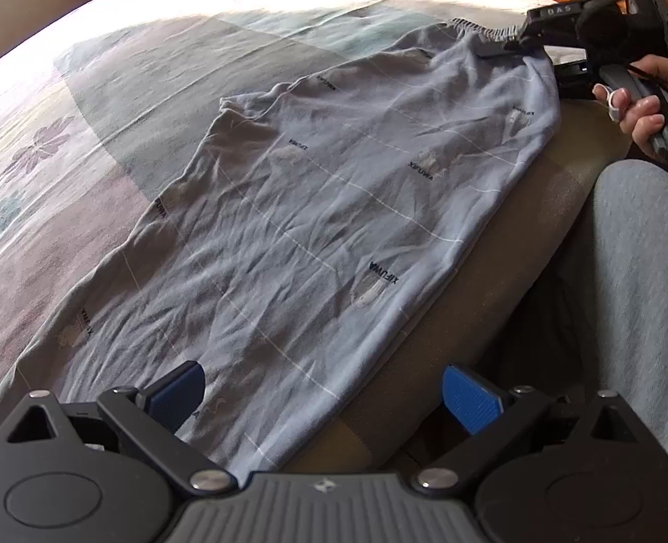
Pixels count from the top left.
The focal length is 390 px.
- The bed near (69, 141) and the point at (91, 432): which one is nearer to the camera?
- The point at (91, 432) is closest.
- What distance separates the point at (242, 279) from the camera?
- That's 208 millimeters.
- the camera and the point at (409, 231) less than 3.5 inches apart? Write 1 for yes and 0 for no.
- 0
